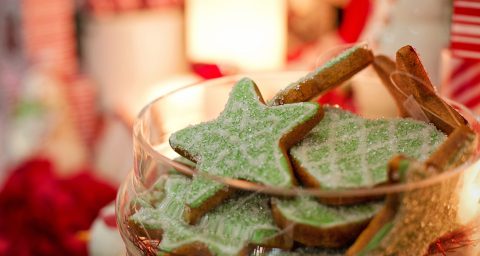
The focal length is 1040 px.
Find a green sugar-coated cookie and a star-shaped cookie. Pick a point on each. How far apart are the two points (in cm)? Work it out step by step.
Green sugar-coated cookie: at (360, 149), depth ~ 44.7 cm
Star-shaped cookie: at (242, 144), depth ~ 44.9 cm
Offset across the image ~ 5.1 cm
Depth offset = 44.9 - 44.7 = 0.2 cm
Total distance = sqrt(offset across the image**2 + depth offset**2) = sqrt(5.1**2 + 0.2**2) = 5.1 cm
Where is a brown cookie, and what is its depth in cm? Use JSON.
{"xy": [322, 221], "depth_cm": 42.5}
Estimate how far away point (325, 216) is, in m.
0.427
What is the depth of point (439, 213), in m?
0.430
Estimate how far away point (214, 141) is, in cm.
45.6
